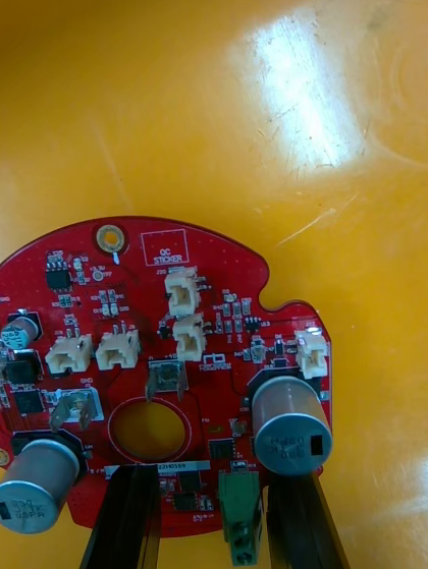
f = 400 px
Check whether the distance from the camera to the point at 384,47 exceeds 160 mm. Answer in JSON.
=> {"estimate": false}
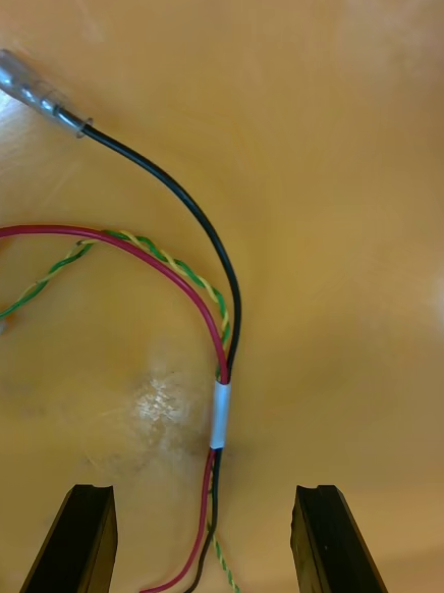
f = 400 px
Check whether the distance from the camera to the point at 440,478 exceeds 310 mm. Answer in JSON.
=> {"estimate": false}
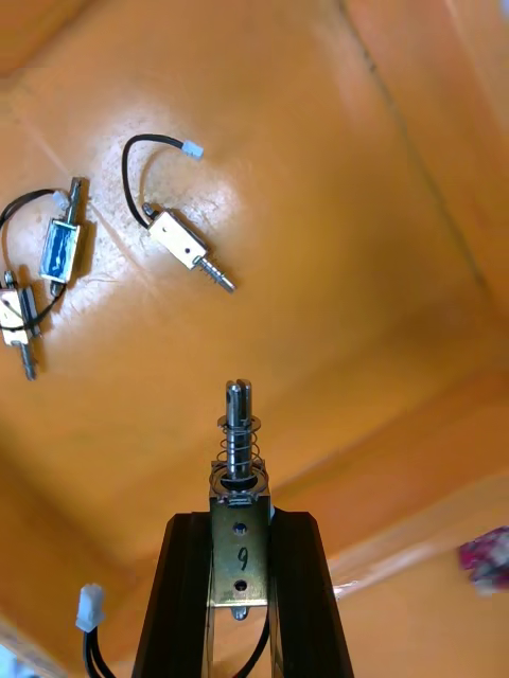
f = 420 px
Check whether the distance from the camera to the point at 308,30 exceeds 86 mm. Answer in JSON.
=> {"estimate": true}
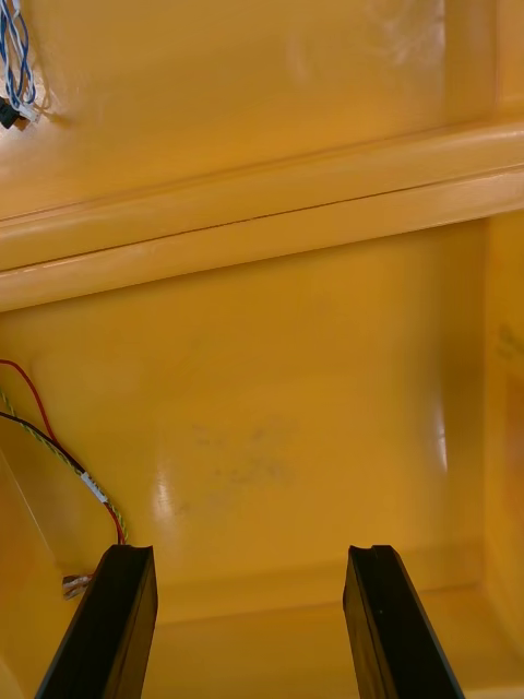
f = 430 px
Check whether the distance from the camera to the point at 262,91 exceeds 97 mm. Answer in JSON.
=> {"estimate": true}
